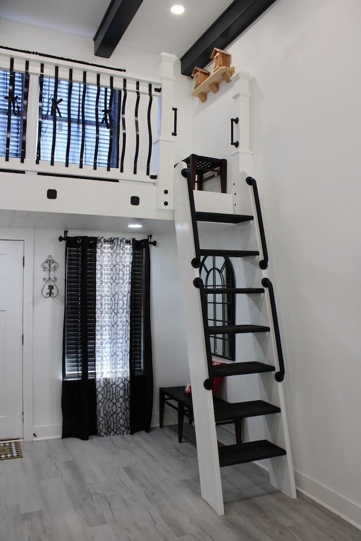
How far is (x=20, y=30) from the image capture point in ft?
15.6

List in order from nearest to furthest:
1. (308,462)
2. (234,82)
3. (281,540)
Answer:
(281,540)
(308,462)
(234,82)

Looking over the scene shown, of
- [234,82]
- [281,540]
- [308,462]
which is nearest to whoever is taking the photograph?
[281,540]

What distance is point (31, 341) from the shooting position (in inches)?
186

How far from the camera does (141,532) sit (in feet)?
9.51

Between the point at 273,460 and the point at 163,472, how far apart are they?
96cm

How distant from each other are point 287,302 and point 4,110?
3494 millimetres

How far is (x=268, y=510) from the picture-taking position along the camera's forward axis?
123 inches

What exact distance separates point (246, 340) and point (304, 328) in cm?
94

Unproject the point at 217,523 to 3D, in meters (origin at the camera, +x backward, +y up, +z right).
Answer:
(-2.97, -1.64, 0.24)

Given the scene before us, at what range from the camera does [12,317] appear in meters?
4.70

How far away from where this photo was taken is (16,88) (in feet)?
16.0

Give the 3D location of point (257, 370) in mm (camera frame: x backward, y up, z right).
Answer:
(-3344, -733, 562)

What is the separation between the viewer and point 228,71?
177 inches

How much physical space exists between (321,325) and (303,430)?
0.84 meters

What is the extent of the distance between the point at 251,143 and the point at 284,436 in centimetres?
248

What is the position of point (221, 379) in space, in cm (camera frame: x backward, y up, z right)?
(-465, -111, 42)

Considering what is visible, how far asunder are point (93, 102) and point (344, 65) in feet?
9.68

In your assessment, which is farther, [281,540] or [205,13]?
[205,13]

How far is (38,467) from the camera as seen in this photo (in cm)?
395

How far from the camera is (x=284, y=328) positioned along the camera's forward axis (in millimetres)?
3645

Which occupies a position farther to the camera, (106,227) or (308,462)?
(106,227)

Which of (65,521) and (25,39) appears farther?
(25,39)
